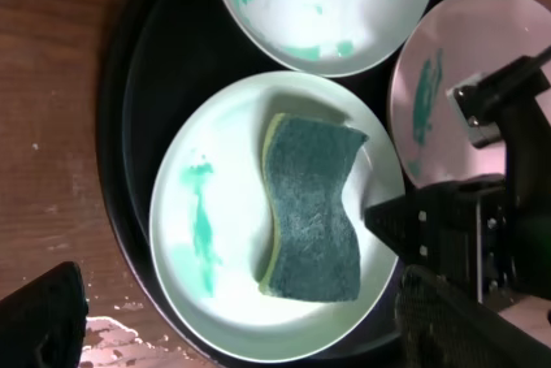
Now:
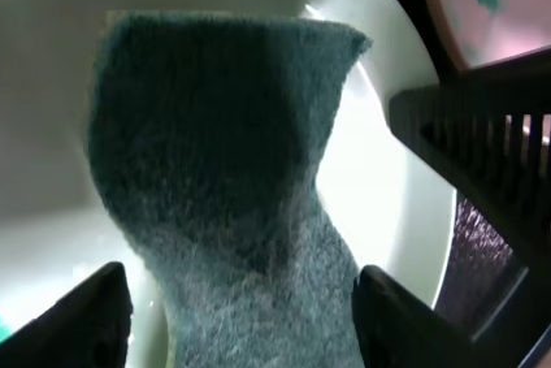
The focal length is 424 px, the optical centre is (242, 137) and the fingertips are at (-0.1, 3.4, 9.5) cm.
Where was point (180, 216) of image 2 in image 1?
[295, 187]
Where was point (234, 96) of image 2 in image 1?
[318, 148]
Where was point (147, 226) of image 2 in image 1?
[282, 190]
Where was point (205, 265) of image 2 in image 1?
[300, 210]
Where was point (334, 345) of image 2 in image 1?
[345, 262]
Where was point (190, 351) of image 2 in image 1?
[287, 248]
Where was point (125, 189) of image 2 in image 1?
[278, 173]
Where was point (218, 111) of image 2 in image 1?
[313, 151]
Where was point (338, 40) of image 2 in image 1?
[357, 135]
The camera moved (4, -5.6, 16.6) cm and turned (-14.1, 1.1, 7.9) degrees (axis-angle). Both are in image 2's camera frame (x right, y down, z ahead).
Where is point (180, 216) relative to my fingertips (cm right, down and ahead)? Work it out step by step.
In image 1: (295, 187)
Lens distortion: small
With the camera's turn undone = (295, 187) rotated by (14.1, -1.1, -7.9) degrees = (286, 75)
Disparity in y = 75 - 216 = -141 px
Pixels from centre = 75 - 137 = -62 px
Depth = (focal length · move down - pixels from centre · move ahead) / disparity = (424 · (-5.6) - (-62) · 16.6) / (-141) = (-2374.4 - (-1029.2)) / (-141) = -1345.2 / (-141) = 9.5 cm
Right of the camera = (x - centre x) · depth / focal length = (180 - 242) · 9.5 / 424 = -1.4 cm
Down from the camera = (y - centre y) · depth / focal length = (216 - 137) · 9.5 / 424 = 1.8 cm
From the fingertips = (right, down, depth) - fingertips = (-1.4, 1.8, 9.5) - (-0.1, 3.4, 9.5) = (-1.3, -1.6, 0.0) cm
Is that point where the fingertips would close? maybe
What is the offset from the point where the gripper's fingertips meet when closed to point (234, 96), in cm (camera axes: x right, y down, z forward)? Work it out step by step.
In image 1: (318, 148)
Lens distortion: small
With the camera's turn undone = (318, 148) rotated by (14.1, -1.1, -7.9) degrees = (305, 32)
Disparity in x = 305 - 234 = 71 px
Pixels from centre = 305 - 242 = 63 px
Depth = (focal length · move right - pixels from centre · move ahead) / disparity = (424 · 4 - 63 · 16.6) / 71 = (1696 - 1045.8) / 71 = 650.2 / 71 = 9.2 cm
Right of the camera = (x - centre x) · depth / focal length = (234 - 242) · 9.2 / 424 = -0.2 cm
Down from the camera = (y - centre y) · depth / focal length = (96 - 137) · 9.2 / 424 = -0.9 cm
From the fingertips = (right, down, depth) - fingertips = (-0.2, -0.9, 9.2) - (-0.1, 3.4, 9.5) = (-0.1, -4.3, -0.3) cm
Is that point where the fingertips would close? no
